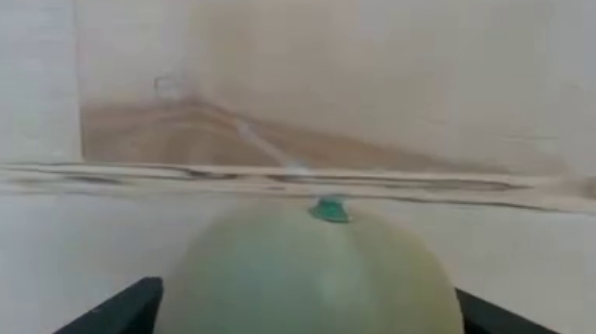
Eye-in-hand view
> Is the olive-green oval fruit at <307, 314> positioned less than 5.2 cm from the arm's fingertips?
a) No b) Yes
b
